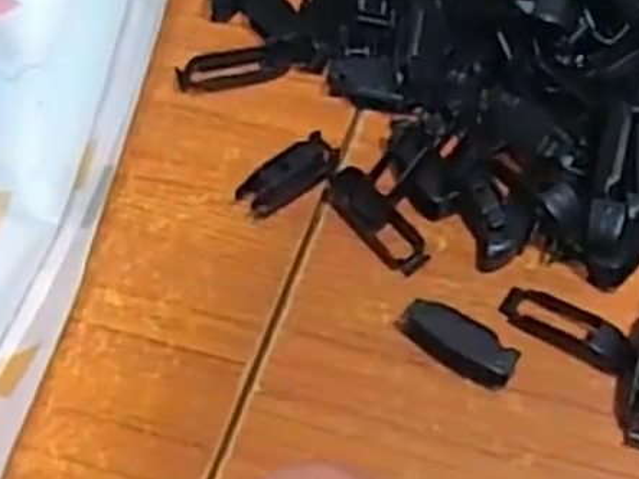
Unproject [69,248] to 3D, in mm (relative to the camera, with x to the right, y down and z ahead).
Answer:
(-107, 5, 420)

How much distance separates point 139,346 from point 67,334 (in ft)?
0.10

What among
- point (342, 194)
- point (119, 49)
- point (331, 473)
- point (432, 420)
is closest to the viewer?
point (331, 473)

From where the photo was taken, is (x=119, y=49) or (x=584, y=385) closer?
(x=584, y=385)

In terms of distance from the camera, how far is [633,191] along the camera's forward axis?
1.294ft

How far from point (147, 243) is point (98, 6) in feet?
0.44

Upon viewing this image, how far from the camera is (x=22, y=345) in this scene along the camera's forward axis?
0.40 m

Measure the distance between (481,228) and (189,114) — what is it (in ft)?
0.51

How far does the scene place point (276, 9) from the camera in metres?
0.49

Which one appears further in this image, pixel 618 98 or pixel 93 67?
pixel 93 67

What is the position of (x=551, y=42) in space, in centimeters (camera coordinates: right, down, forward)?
(10.5, -8.8, 43.3)

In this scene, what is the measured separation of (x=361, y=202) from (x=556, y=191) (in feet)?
0.28

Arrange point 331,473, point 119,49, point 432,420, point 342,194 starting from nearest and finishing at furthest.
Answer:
point 331,473 < point 432,420 < point 342,194 < point 119,49

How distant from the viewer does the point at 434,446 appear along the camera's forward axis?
1.219 feet

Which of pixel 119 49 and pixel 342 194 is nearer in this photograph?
pixel 342 194

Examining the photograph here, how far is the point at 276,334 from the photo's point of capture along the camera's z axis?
399mm

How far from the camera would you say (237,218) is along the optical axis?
17.09 inches

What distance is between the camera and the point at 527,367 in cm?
38.4

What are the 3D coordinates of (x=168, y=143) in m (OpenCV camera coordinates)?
(-0.071, -0.044, 0.461)

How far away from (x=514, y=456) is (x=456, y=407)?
3.0 cm

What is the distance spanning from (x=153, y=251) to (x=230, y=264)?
0.113 ft

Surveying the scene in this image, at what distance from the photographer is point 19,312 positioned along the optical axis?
0.41 m

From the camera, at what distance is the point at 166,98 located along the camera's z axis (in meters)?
0.47
